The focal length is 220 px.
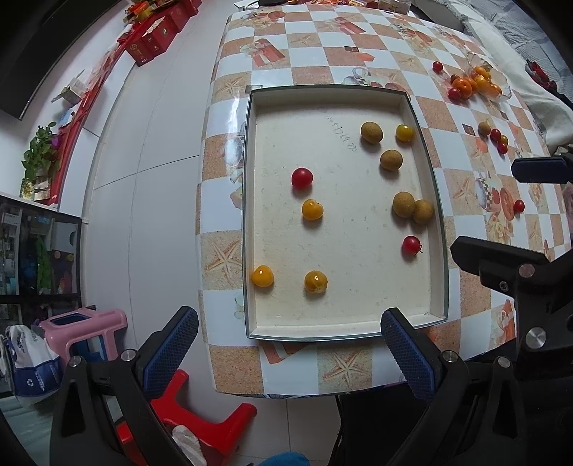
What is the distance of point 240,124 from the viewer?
26.1cm

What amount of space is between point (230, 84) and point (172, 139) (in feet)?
2.843

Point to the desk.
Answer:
(340, 46)

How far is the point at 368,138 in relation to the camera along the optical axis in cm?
22.8

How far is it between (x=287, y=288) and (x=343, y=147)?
6.97 inches

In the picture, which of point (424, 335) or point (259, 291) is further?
point (259, 291)

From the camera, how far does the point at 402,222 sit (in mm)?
229

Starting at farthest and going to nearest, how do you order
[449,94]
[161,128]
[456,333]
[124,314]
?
[161,128] → [124,314] → [449,94] → [456,333]

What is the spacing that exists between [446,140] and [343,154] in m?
0.172

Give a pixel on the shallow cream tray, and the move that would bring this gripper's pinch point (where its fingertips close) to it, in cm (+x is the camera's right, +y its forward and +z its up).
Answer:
(343, 332), offset (5.6, 7.6, -5.3)

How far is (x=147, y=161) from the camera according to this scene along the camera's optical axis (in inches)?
36.51

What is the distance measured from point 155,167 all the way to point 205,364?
953 millimetres

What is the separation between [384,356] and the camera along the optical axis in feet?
0.698

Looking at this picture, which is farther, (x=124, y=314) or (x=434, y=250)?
(x=124, y=314)

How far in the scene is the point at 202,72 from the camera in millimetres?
968

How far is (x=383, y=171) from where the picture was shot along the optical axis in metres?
0.237

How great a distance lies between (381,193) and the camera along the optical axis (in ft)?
0.768

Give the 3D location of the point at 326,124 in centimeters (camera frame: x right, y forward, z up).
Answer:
(4.8, 25.0, 15.4)

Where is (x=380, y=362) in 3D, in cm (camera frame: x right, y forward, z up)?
(10.5, 21.2, -13.5)
